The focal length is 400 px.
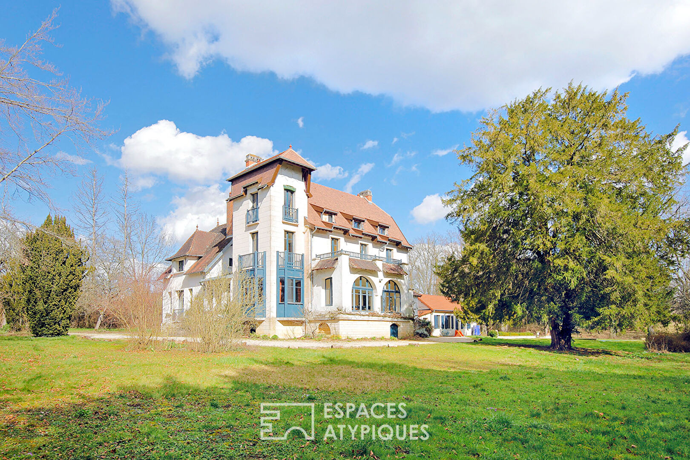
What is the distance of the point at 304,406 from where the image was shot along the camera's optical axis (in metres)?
7.07

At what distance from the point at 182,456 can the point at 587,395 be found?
835 centimetres

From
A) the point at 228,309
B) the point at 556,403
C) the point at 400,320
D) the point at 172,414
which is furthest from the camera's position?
the point at 400,320

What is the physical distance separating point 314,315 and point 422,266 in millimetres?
32851

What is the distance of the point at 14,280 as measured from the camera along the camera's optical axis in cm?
1975

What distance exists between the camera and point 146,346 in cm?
1411

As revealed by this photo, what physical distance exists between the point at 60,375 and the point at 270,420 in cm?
545

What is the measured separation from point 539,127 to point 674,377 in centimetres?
1329

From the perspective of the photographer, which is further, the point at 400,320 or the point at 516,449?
the point at 400,320

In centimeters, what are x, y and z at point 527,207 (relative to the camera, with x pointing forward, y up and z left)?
(2055, 116, -930)

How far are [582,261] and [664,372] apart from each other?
740 centimetres

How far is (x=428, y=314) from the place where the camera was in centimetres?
3981

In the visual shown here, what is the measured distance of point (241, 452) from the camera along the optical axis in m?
4.75

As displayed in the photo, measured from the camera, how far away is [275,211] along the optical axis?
27266mm

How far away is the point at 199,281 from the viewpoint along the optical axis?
32094 mm

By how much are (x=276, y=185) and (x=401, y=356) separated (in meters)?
15.7

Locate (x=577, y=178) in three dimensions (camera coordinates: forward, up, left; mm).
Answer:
(19516, 2490, -11270)

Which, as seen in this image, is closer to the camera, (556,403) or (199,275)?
(556,403)

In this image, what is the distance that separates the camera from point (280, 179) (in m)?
27.9

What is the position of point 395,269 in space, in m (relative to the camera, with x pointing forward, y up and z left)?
(32.22, -3.19, -4.01)

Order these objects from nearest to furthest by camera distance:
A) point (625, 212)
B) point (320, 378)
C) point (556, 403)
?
point (556, 403)
point (320, 378)
point (625, 212)

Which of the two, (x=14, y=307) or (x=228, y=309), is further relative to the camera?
(x=14, y=307)

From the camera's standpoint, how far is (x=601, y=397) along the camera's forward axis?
851cm
